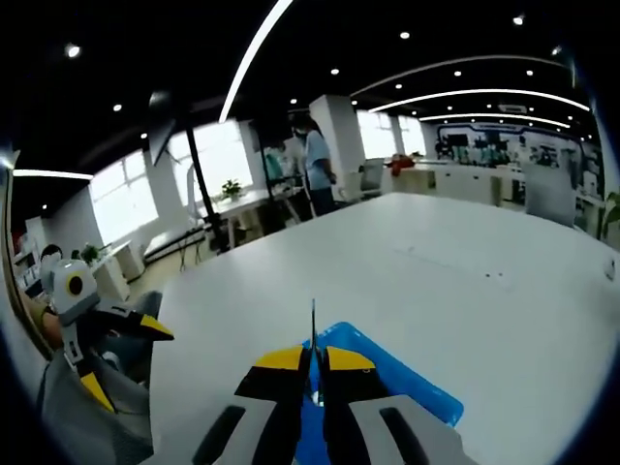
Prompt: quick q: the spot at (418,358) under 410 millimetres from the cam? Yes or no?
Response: Yes

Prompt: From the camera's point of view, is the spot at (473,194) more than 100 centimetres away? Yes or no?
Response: Yes

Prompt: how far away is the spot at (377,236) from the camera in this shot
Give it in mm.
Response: 548 millimetres

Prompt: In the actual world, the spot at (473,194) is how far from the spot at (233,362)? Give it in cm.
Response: 254.7 centimetres

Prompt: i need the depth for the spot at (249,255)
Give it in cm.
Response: 61.2 centimetres

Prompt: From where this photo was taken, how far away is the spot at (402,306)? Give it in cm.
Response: 28.6 centimetres

